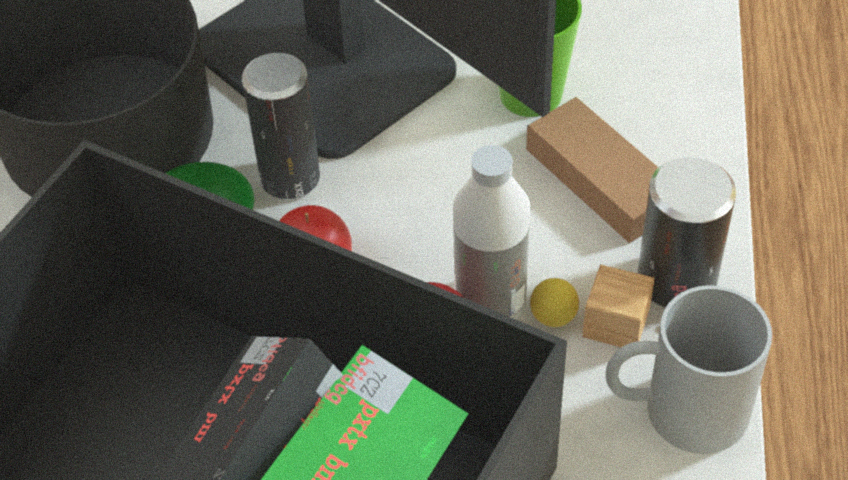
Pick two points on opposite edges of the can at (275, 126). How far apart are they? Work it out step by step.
Real size ≈ 5.2 cm
Edges: (251, 131), (312, 120)
Size in the image = √((312 - 251)² + (131 - 120)²) = 62 px
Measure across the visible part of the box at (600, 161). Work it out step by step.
Real size ≈ 6.5 cm
Edges: (573, 192), (623, 137)
Size in the image = √((623 - 573)² + (192 - 137)²) = 74 px
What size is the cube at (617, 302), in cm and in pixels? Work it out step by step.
Real size ≈ 6.0 cm
Edges: (607, 343), (626, 271)
Size in the image = √((626 - 607)² + (343 - 271)²) = 74 px
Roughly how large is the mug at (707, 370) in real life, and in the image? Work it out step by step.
Real size ≈ 9.6 cm
Edges: (661, 324), (751, 414)
Size in the image = √((751 - 661)² + (414 - 324)²) = 127 px
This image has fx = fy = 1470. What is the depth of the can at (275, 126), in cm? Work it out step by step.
Depth = focal length · real size / size in the image = 1470 · 5.2 / 62 = 123.3 cm
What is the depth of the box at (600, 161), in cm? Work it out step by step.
Depth = focal length · real size / size in the image = 1470 · 6.5 / 74 = 129.1 cm
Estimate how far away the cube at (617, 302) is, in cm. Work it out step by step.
Depth = focal length · real size / size in the image = 1470 · 6.0 / 74 = 119.2 cm
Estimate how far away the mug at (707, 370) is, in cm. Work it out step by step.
Depth = focal length · real size / size in the image = 1470 · 9.6 / 127 = 111.1 cm
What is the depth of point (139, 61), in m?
1.394
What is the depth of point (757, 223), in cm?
224.5
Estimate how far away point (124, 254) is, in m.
1.201
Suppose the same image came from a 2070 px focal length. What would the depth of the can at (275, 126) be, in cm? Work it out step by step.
Depth = focal length · real size / size in the image = 2070 · 5.2 / 62 = 173.6 cm
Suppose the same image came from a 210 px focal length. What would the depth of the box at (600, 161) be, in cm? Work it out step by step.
Depth = focal length · real size / size in the image = 210 · 6.5 / 74 = 18.4 cm
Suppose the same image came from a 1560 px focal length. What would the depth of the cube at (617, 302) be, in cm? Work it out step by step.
Depth = focal length · real size / size in the image = 1560 · 6.0 / 74 = 126.5 cm
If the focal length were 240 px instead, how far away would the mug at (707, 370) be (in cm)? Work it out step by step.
Depth = focal length · real size / size in the image = 240 · 9.6 / 127 = 18.1 cm
